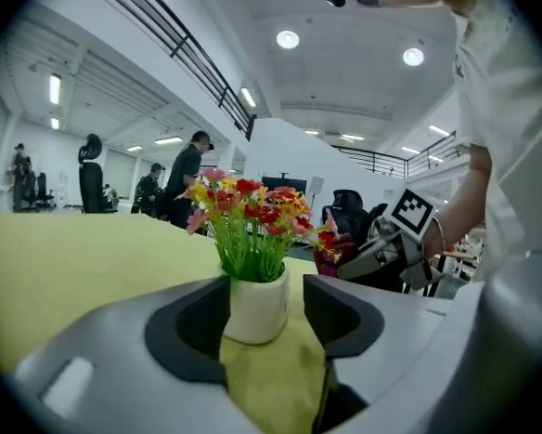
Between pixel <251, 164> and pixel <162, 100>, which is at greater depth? pixel <251, 164>
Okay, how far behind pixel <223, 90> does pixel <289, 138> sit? 1.30 m
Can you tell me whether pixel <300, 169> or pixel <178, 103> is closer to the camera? pixel <178, 103>
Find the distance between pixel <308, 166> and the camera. 3.66 m
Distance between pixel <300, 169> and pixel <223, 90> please 2.82 m
